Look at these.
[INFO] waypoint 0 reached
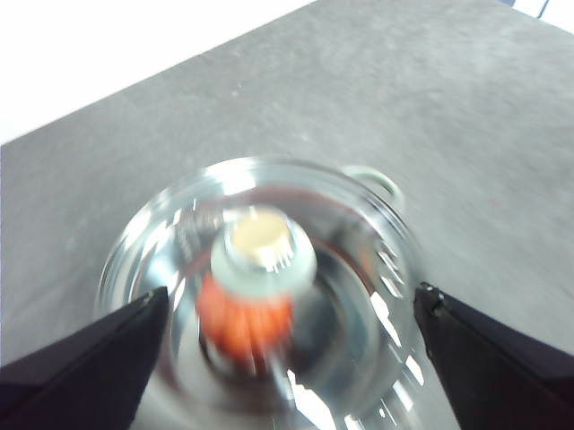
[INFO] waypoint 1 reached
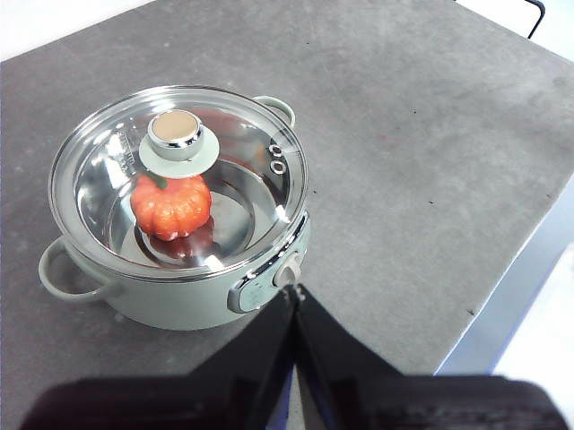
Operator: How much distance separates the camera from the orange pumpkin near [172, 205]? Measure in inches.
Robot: 15.4 inches.
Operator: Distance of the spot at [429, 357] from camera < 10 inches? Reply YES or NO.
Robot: NO.
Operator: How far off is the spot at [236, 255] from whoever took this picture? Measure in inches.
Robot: 14.0 inches.
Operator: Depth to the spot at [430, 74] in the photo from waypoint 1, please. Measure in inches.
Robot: 28.6 inches.
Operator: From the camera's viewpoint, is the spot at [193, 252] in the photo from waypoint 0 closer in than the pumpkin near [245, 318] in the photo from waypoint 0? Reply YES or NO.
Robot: NO.
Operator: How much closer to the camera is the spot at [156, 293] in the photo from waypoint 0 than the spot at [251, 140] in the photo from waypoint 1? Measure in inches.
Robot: 13.6 inches.
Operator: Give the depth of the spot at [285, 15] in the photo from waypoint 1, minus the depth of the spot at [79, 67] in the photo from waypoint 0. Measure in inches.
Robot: 7.6 inches.
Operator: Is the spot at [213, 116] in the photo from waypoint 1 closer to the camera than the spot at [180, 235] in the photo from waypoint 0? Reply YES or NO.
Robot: NO.
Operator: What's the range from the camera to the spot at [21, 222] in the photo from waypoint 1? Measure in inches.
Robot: 20.4 inches.
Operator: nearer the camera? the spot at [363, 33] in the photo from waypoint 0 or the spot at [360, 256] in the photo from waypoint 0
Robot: The spot at [360, 256] in the photo from waypoint 0.
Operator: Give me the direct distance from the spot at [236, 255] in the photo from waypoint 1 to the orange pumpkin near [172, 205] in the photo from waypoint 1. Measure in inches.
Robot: 3.4 inches.
